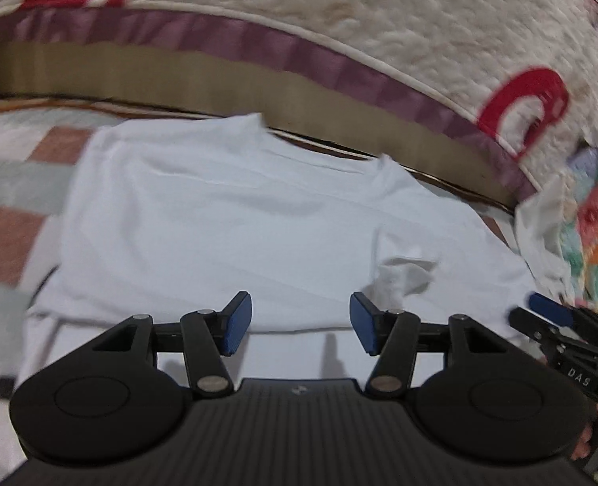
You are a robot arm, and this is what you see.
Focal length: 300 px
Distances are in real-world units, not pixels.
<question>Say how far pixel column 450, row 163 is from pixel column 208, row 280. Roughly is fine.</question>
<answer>It's about 419 mm.</answer>
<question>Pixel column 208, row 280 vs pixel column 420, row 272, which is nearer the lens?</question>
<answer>Pixel column 208, row 280, by the look of it.</answer>
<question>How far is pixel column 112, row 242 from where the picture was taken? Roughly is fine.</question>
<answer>Looks like 180 mm.</answer>
